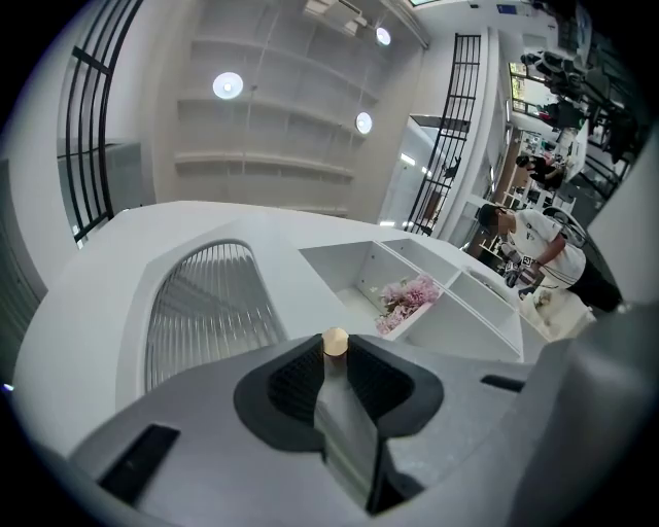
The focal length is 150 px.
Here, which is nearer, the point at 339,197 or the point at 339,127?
the point at 339,127

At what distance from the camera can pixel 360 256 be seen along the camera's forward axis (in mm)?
606

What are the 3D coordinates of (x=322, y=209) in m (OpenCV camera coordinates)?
(-0.315, -1.857, 5.309)

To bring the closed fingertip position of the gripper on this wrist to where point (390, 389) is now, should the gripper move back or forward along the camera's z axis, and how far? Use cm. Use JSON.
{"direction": "back", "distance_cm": 5.0}

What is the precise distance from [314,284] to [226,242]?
172 millimetres

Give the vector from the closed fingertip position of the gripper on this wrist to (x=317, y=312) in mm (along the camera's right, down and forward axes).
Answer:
(-21, -6, 31)

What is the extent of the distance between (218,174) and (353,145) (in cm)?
411.0

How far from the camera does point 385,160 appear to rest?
447.3 cm

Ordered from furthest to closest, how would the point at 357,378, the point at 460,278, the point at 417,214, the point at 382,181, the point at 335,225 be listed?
the point at 382,181 > the point at 417,214 > the point at 335,225 > the point at 460,278 > the point at 357,378

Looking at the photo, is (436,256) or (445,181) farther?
(445,181)

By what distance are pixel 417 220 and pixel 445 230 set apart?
1.059 meters

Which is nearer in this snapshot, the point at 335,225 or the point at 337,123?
the point at 335,225

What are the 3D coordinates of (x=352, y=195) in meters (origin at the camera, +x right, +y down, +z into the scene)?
(0.797, -2.559, 5.626)

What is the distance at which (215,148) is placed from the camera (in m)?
2.669

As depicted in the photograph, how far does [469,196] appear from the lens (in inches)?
109.98

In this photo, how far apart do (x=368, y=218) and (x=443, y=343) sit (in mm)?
5826

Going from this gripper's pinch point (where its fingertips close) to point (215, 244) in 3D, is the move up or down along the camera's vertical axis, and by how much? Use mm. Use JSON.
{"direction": "up", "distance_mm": 82}

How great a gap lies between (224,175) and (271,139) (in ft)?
4.875

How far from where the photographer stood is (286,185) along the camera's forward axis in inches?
165.12

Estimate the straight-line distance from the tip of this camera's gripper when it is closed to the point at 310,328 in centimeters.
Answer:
3.5

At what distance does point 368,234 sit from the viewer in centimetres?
142.2

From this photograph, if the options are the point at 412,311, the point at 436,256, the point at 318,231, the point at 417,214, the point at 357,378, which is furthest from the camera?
the point at 417,214

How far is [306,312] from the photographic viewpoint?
0.142 meters

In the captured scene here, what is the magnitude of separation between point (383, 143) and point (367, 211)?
2.459m

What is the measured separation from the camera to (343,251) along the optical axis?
1.746ft

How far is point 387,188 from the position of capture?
488.3 cm

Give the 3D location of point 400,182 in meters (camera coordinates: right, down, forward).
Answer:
(2.565, -2.989, 5.202)
